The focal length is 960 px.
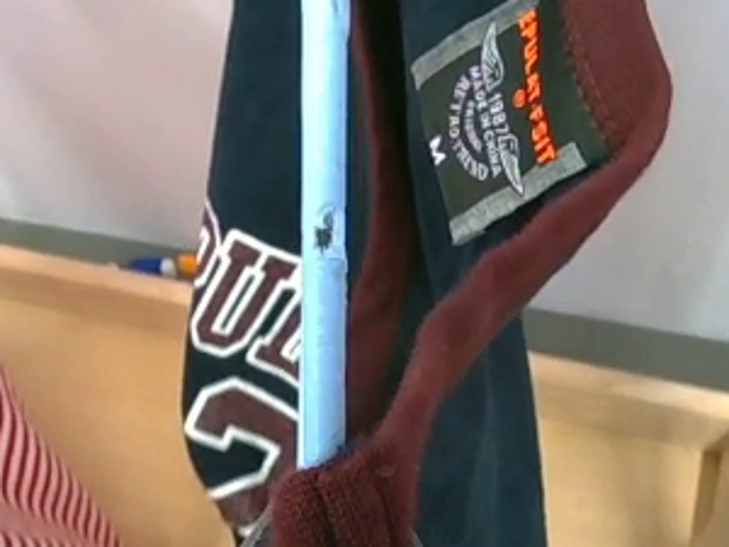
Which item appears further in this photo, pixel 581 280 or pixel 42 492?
pixel 581 280

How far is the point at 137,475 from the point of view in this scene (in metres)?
0.581

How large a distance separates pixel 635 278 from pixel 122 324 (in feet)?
1.088

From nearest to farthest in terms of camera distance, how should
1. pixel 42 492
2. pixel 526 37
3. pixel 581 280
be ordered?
pixel 526 37 < pixel 42 492 < pixel 581 280

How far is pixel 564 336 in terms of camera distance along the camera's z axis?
0.607m

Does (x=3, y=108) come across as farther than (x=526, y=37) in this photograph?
Yes

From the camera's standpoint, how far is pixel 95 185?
641mm

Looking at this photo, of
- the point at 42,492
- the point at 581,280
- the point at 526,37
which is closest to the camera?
the point at 526,37

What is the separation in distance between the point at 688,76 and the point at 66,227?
0.448m

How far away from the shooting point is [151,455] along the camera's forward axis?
1.926 feet

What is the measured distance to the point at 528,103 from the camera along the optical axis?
16.8 cm

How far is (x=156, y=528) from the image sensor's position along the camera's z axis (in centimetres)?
56.1

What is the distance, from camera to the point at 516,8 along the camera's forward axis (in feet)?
0.561

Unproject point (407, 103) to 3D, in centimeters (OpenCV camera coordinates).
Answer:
(0.8, -3.0, 17.6)

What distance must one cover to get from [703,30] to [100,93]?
328 mm

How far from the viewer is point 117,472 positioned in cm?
58.3

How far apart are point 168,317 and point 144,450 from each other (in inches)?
3.43

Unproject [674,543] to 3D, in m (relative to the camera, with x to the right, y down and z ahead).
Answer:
(0.176, 0.153, 0.526)

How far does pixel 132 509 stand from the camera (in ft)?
1.867

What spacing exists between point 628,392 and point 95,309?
0.345 m

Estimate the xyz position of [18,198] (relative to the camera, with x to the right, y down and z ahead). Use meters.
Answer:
(-0.245, -0.053, 0.680)

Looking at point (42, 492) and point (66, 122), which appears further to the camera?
point (66, 122)
